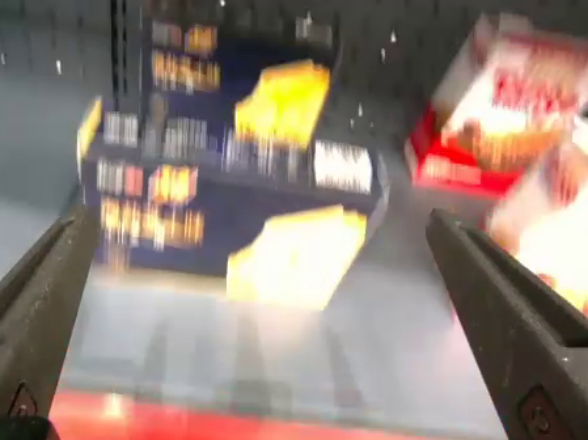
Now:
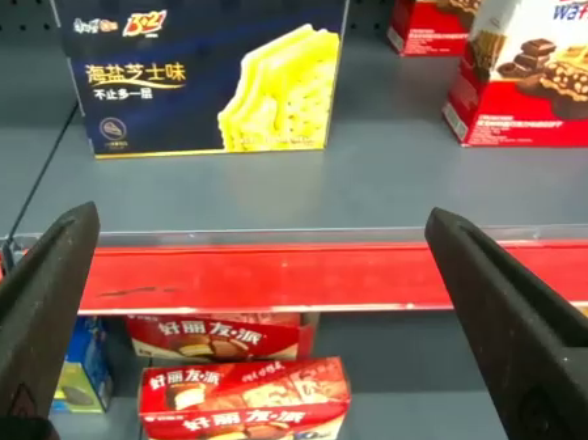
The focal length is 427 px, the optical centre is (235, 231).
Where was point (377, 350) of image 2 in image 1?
hidden
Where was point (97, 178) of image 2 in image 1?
[92, 301]
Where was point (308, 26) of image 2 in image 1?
[338, 207]
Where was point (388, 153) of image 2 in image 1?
[386, 318]
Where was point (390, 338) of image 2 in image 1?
hidden
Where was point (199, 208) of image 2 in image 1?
[194, 365]
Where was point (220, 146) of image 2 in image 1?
[224, 281]
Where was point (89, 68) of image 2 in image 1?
[105, 202]
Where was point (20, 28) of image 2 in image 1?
[30, 63]
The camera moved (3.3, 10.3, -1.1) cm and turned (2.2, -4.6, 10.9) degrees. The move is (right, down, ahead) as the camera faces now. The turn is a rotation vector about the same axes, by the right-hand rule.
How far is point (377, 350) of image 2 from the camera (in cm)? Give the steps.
Same point in image 1: hidden, so can't triangulate
Estimated depth ~ 63.6 cm
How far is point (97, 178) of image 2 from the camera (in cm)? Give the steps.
Same point in image 1: (92, 301)
Lens distortion: small
Corrected for the turn = (92, 301) rotated by (-2.2, 4.6, -10.9) degrees = (145, 338)
Parallax in y = 338 - 178 = 160 px
Pixels from centre = 338 - 231 = 107 px
Depth = (focal length * move down - pixels from centre * move ahead) / parallax = (427 * 10.3 - 107 * (-1.1)) / 160 = (4398.1 - (-117.7)) / 160 = 4515.8 / 160 = 28.2 cm
